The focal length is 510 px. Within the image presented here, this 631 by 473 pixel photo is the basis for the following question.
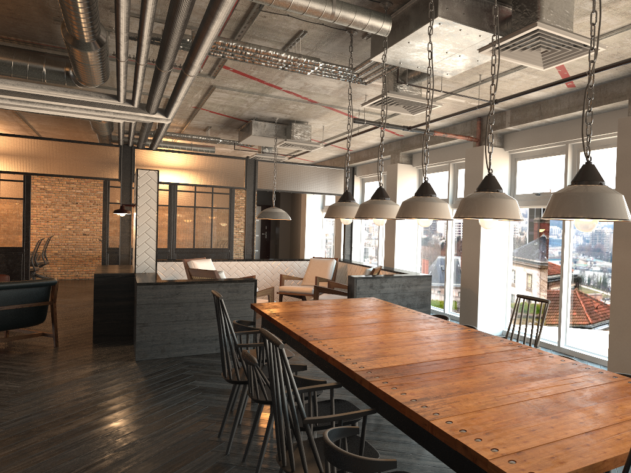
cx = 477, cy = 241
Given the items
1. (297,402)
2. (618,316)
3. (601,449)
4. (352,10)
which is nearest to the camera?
(601,449)

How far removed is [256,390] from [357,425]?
680mm

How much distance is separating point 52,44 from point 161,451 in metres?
4.01

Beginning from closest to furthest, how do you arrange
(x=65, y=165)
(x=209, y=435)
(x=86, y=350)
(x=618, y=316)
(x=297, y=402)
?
(x=297, y=402)
(x=209, y=435)
(x=618, y=316)
(x=86, y=350)
(x=65, y=165)

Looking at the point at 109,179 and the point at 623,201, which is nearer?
the point at 623,201

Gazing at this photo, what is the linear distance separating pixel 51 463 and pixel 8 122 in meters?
8.79

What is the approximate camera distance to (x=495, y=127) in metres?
7.05

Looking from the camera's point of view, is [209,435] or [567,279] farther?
[567,279]

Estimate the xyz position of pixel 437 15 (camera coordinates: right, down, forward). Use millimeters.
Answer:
(-264, -1454, 3297)

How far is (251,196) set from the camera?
987cm

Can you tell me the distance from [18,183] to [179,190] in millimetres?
2375

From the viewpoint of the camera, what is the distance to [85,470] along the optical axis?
9.96 ft

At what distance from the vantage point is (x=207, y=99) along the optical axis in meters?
6.70

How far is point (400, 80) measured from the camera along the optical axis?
4.95 metres

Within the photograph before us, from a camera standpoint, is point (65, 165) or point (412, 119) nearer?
point (412, 119)

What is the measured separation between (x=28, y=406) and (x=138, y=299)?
1.52 meters

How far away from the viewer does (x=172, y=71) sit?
5487 mm

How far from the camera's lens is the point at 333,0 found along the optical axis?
3.29m

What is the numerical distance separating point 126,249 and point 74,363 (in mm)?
4145

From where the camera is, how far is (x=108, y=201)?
31.0ft

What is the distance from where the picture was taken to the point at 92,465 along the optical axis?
3098mm

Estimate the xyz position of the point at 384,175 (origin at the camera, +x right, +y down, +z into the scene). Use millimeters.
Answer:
(-2005, -1426, 10994)

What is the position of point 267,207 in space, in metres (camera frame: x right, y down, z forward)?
(-6.96, -1.14, 16.95)
